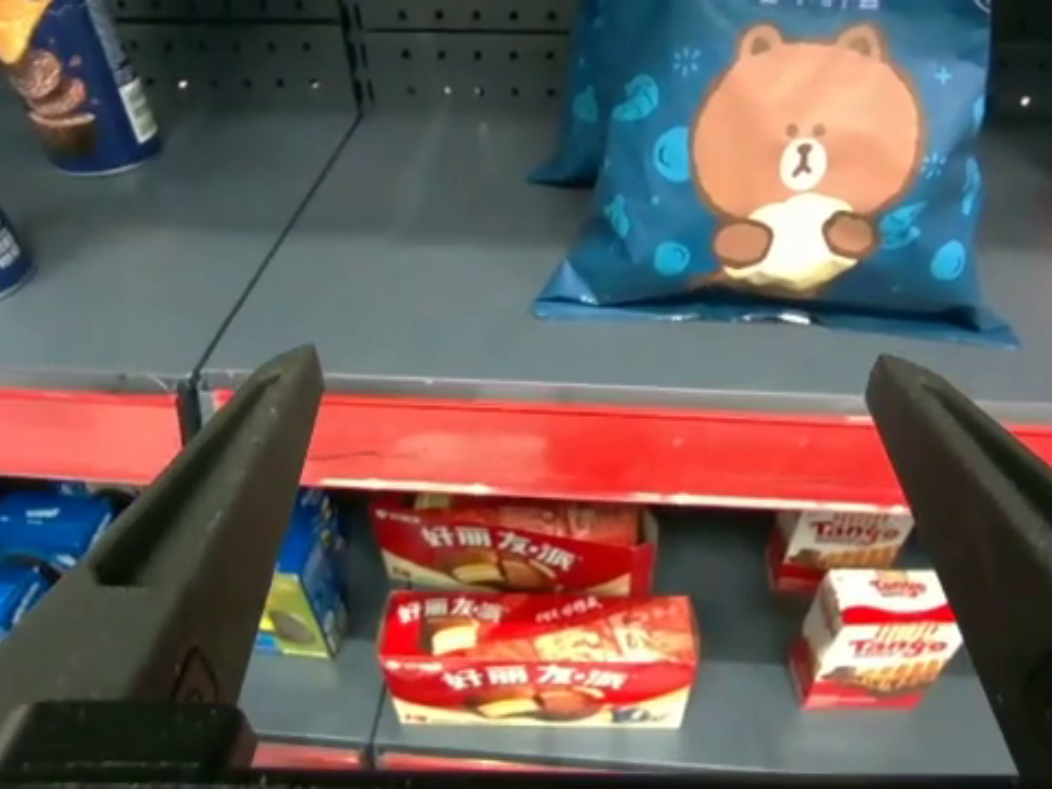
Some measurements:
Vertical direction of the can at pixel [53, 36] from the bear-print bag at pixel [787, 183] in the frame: up
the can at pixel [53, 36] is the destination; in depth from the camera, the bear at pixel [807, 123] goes farther
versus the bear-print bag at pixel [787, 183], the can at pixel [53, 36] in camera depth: farther
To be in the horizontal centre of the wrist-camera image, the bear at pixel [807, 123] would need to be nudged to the left.
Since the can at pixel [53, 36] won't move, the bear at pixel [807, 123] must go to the left in the image to meet it.
